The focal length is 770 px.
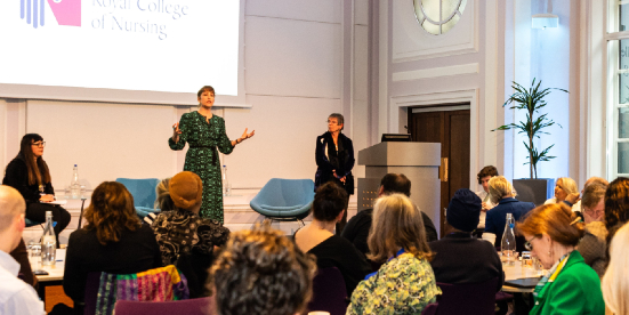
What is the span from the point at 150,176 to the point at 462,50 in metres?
4.15

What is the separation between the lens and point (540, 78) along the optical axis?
955cm

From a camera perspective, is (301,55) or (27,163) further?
(301,55)

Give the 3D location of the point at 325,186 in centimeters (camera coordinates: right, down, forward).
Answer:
(6, 15, 411)

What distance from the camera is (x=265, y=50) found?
1005cm

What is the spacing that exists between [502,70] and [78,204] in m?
5.19

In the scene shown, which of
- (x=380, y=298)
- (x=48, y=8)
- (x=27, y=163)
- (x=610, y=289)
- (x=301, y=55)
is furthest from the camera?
(x=301, y=55)

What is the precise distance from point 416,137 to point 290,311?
9399 mm

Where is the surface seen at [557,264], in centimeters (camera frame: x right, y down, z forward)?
(85, 37, 272)

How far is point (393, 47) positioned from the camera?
10589 millimetres

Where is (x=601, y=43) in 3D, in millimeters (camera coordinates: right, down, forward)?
(3313, -1314, 8988)

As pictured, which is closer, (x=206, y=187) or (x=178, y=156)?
(x=206, y=187)

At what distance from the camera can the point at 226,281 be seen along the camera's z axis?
141 centimetres

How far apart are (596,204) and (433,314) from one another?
6.81 ft

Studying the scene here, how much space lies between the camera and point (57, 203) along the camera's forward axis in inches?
296

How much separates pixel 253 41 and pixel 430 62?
2.31m

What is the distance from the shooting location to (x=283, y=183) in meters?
9.67

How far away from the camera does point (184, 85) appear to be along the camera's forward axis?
30.7 feet

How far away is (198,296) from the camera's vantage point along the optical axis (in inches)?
148

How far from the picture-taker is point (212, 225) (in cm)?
379

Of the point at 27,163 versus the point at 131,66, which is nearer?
the point at 27,163

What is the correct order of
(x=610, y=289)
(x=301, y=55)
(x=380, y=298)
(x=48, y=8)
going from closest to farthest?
(x=610, y=289) < (x=380, y=298) < (x=48, y=8) < (x=301, y=55)

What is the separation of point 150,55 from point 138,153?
1.18m
